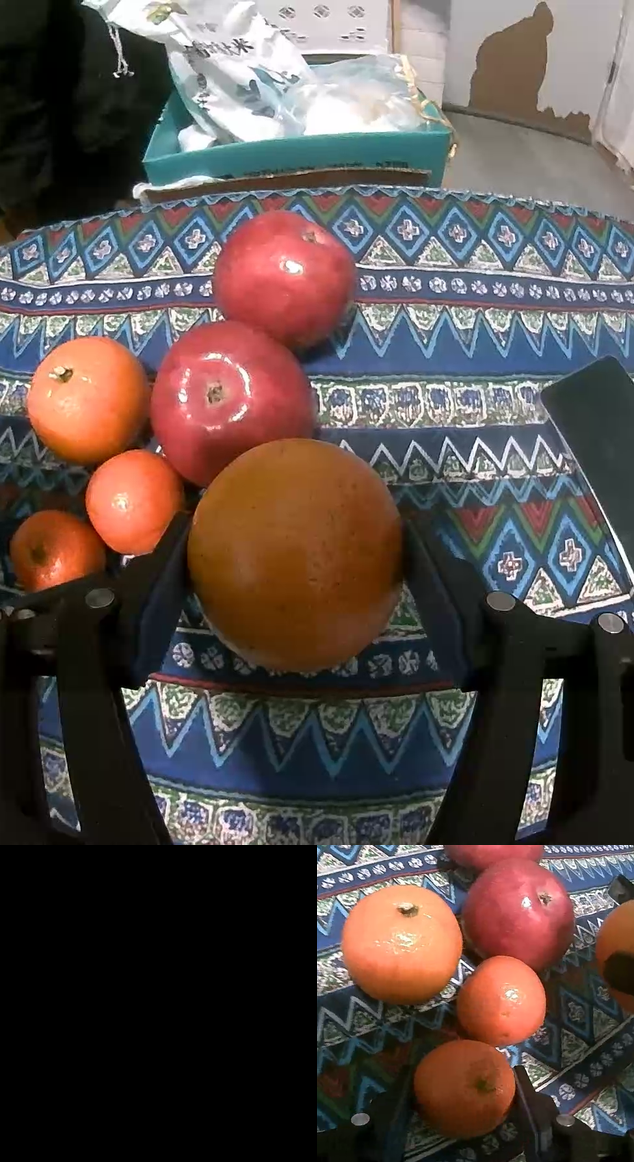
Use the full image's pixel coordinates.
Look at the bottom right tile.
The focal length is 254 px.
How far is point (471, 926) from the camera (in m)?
0.141
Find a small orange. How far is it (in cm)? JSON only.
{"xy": [465, 1095], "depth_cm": 9.0}
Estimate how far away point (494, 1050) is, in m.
0.106
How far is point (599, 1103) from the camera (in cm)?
13.8
